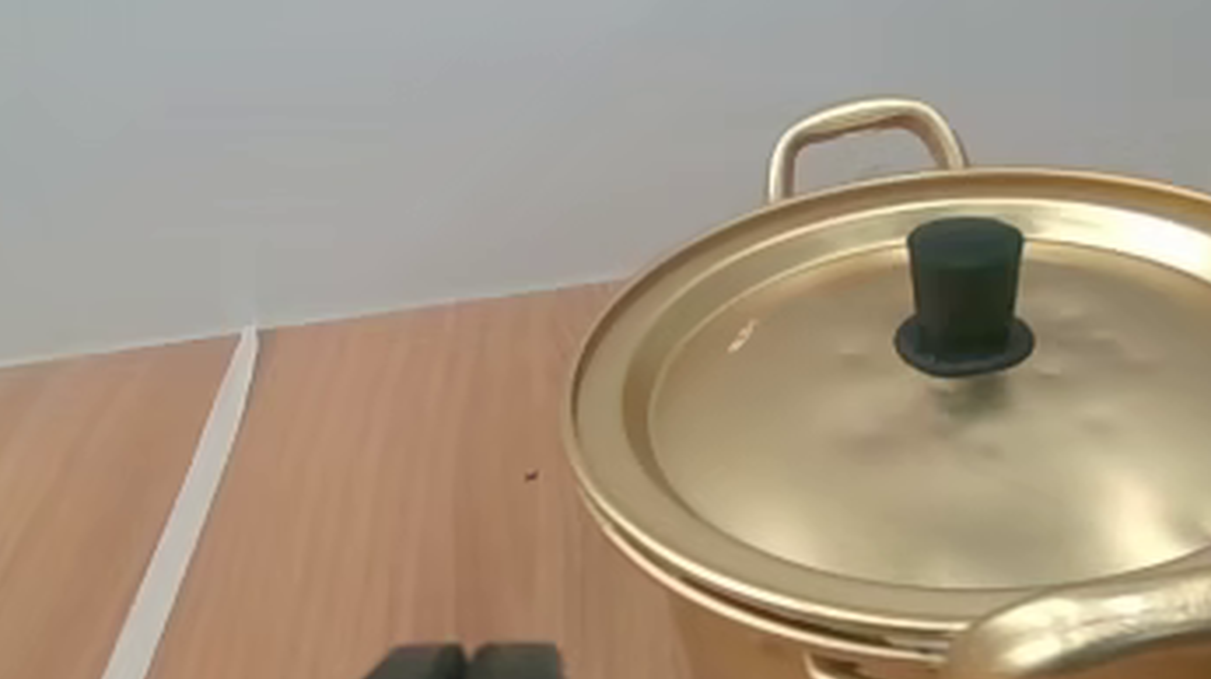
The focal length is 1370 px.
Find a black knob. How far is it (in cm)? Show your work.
Position in the image: (967, 330)
Edges: (966, 218), (966, 376)
Span in the image = 376 - 218 = 158 px
Real span ≈ 3.1 cm
Distance from the camera = focal length * real span / span in the image = 1370 * 3.1 / 158 = 26.9 cm
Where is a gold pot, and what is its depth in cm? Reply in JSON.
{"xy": [999, 495], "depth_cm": 24.5}
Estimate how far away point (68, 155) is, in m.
0.47
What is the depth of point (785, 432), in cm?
27.3
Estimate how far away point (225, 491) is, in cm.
41.7
